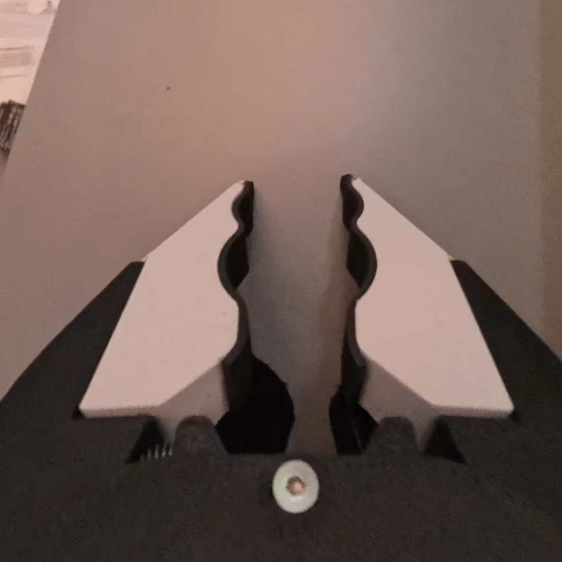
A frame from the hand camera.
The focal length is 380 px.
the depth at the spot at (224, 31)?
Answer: 15.1 cm
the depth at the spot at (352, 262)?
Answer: 10.7 cm
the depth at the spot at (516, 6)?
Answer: 14.0 cm
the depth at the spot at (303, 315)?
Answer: 14.8 cm
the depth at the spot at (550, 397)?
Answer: 6.5 cm
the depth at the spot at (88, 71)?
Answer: 15.6 cm
